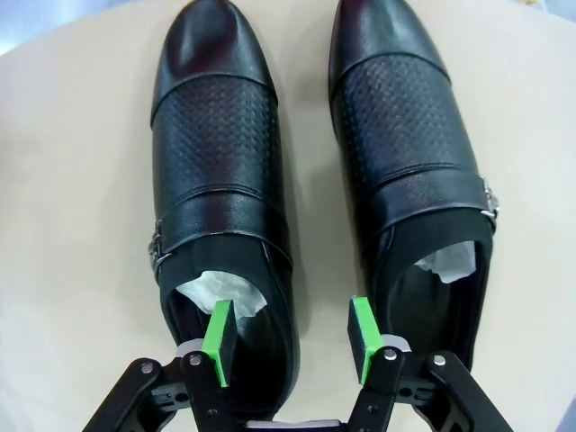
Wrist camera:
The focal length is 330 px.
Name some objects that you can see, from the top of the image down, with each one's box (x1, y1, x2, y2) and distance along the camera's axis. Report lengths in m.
- black leather shoe: [329, 0, 498, 368]; 0.144 m
- black leather shoe: [150, 0, 299, 421]; 0.153 m
- white tissue paper: [415, 241, 476, 284]; 0.158 m

